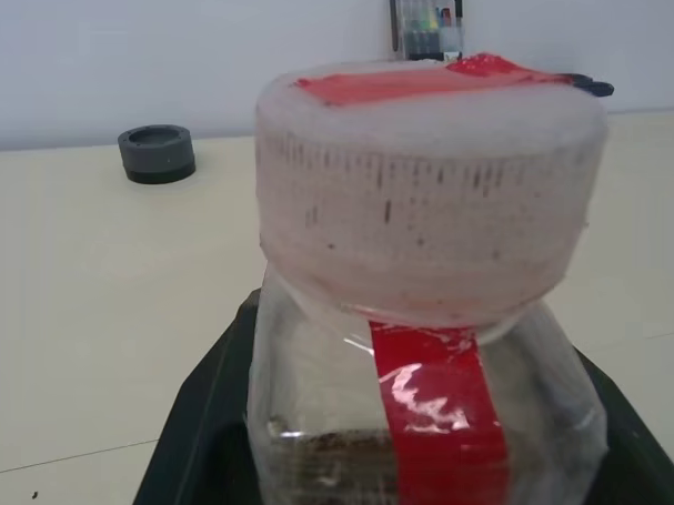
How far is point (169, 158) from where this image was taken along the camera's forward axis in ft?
1.219

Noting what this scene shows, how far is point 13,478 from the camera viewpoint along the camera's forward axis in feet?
0.533

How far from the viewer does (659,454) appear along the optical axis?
0.205ft

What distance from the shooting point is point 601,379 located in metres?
0.073

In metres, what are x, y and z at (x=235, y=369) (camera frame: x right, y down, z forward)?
(-0.016, 0.018, 0.069)

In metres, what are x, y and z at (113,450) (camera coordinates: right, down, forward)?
(-0.088, 0.079, 0.172)

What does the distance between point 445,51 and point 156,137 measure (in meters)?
0.309

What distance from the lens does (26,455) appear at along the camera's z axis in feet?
0.558

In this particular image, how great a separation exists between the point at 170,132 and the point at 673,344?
0.402m

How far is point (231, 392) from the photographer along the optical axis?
6.6cm

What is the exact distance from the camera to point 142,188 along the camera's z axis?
37.2cm

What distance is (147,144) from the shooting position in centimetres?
36.5

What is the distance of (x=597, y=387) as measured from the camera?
0.071 m

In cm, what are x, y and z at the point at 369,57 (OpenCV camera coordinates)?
(3.6, -22.0, 48.8)
